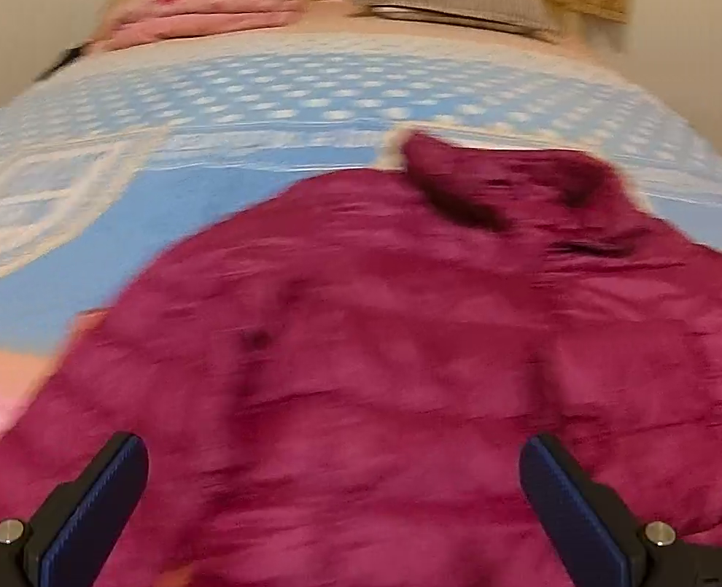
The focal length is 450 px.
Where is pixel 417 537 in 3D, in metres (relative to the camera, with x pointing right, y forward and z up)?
(0.026, 0.171, -0.104)

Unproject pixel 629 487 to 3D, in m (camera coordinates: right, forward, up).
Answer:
(0.149, 0.196, -0.104)

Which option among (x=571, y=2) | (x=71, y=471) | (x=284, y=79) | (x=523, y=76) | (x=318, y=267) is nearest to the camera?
(x=71, y=471)

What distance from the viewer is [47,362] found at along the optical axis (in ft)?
0.844

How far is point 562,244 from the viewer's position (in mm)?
339

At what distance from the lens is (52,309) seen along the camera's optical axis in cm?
29.3

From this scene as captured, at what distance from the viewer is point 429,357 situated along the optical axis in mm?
241

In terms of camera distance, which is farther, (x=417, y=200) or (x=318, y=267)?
(x=417, y=200)

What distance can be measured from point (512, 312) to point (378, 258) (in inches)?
3.73

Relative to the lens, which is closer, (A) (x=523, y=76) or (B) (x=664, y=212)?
(B) (x=664, y=212)

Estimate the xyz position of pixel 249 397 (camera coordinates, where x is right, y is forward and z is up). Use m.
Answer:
(-0.055, 0.215, -0.052)

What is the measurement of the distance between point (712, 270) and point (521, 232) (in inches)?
6.99

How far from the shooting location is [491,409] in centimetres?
22.2

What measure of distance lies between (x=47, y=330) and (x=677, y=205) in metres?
0.678

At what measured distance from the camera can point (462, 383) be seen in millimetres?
232

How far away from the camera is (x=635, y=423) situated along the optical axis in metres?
0.223

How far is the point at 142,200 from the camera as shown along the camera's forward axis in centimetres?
40.1

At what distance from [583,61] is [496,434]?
118.0 cm

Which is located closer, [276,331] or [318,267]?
[276,331]

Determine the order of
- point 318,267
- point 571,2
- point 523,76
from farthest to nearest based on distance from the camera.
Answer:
point 571,2
point 523,76
point 318,267

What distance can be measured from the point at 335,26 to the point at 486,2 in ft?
1.571

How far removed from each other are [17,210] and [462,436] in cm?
51.2

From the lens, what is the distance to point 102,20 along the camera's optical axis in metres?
1.355
